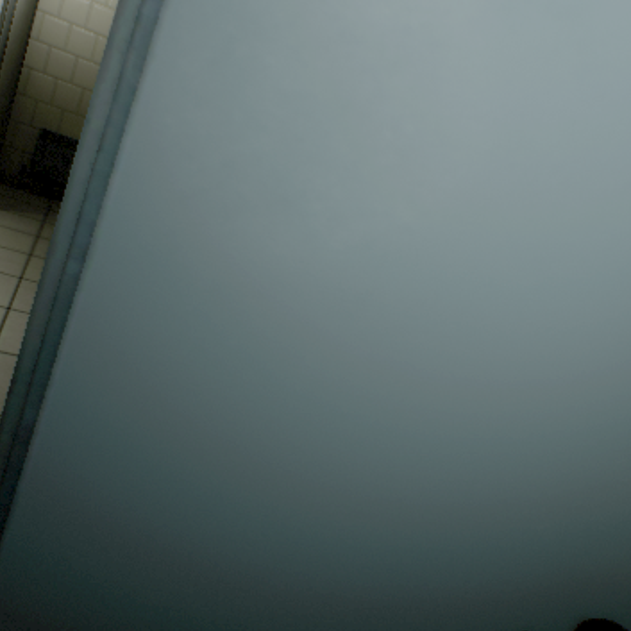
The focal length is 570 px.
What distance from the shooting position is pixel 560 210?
985 mm

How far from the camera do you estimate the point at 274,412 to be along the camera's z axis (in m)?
0.98

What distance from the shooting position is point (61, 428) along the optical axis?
88 cm

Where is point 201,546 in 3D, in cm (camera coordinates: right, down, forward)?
(-21, 42, 104)

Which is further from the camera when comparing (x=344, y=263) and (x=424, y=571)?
(x=424, y=571)

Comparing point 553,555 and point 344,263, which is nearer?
point 344,263

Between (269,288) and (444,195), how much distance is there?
31 centimetres

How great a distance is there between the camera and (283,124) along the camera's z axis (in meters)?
0.81

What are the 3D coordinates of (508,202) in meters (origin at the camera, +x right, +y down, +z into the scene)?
(0.30, -0.18, 0.96)

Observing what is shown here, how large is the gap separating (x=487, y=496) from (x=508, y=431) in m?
0.14

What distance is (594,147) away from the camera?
3.15 ft

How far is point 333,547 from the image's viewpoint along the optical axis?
112 centimetres

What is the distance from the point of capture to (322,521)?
109 centimetres

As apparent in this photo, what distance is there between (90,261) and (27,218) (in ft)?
13.7

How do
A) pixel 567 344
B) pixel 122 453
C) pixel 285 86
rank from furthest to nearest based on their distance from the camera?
pixel 567 344 → pixel 122 453 → pixel 285 86

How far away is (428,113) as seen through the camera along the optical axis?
87 cm

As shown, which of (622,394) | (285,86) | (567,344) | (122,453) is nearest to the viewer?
(285,86)

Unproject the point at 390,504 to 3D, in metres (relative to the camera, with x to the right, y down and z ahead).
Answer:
(0.13, 0.35, 1.11)

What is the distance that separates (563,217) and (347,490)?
595mm

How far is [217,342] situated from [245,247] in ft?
0.53

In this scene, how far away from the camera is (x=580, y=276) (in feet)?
3.42

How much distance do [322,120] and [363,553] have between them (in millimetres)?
804

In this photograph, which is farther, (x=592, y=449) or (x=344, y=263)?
(x=592, y=449)
